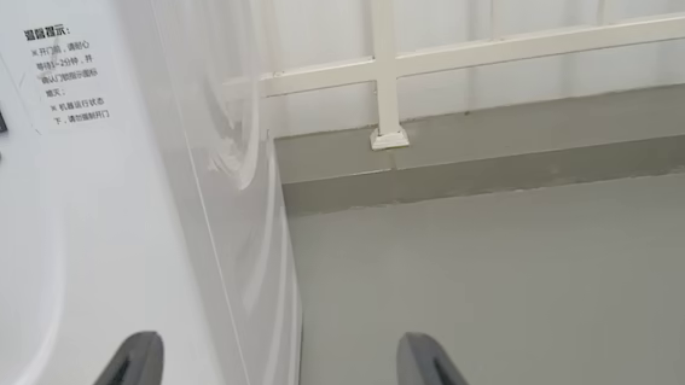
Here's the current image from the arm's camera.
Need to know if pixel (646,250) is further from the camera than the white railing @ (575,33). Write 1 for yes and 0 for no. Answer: 0
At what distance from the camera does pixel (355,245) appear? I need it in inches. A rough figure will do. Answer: Maybe 43 in.
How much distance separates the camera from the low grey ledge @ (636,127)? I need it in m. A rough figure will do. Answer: The low grey ledge @ (636,127) sits about 1.23 m away.
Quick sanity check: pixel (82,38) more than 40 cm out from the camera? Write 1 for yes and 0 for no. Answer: 0
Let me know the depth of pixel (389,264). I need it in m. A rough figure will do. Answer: The camera is 1.01 m from pixel (389,264).
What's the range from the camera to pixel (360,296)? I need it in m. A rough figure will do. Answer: Approximately 0.93 m.
